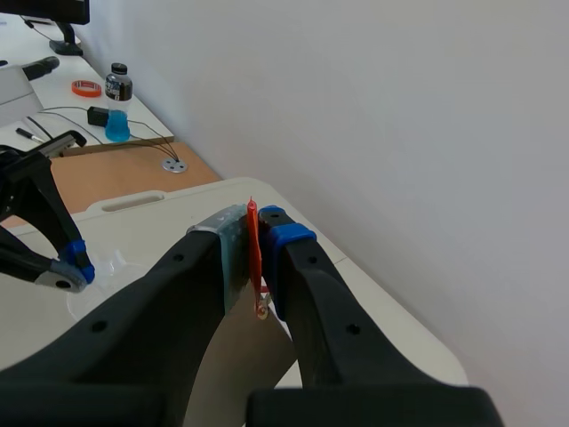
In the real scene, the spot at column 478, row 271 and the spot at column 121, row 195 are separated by 32.6 inches, point to point.
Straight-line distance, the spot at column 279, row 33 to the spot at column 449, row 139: 17.5 inches.
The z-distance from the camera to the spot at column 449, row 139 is 23.5 inches.
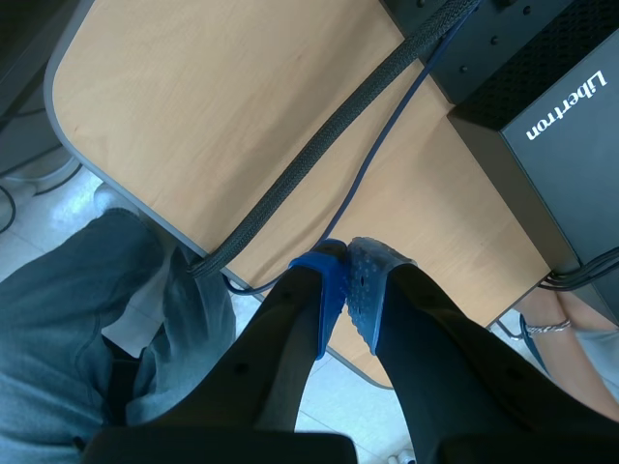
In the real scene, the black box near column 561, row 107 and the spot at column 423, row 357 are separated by 9.5 inches, point to point.
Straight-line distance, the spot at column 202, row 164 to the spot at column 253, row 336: 10.0 inches.
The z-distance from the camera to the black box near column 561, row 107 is 9.7 inches.
